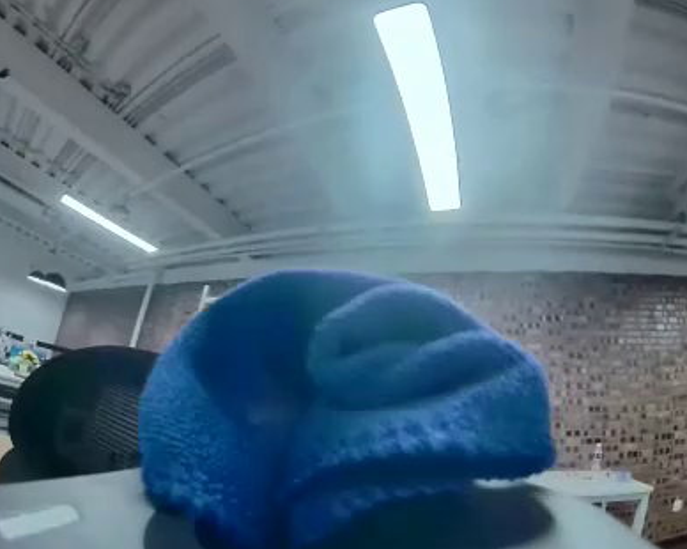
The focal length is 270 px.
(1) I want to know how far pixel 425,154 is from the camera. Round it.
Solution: about 131 cm
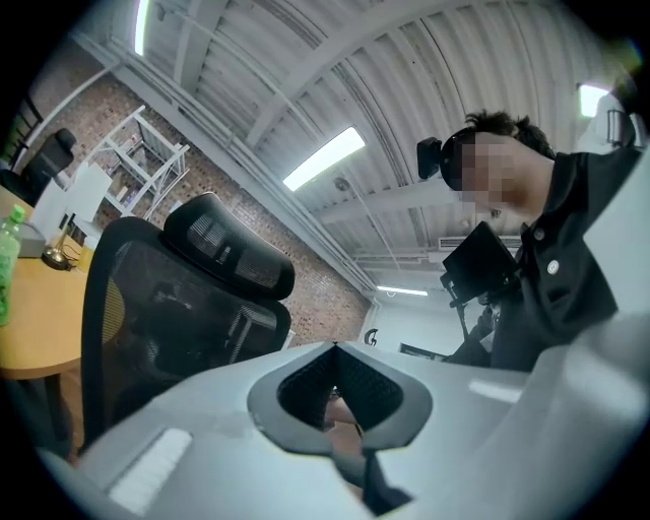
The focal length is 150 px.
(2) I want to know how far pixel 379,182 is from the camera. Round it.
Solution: about 190 cm
